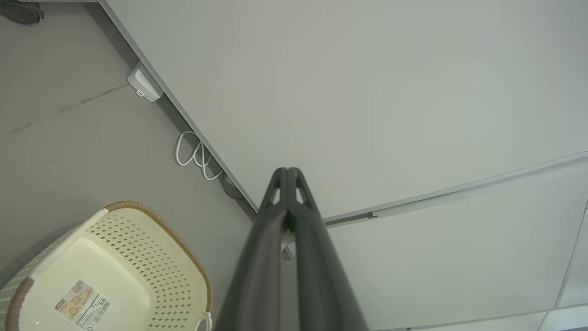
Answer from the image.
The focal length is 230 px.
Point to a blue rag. I can't answer that: there isn't a blue rag in the photo.
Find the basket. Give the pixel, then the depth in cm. 152,239, 42.3 cm
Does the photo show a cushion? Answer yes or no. No
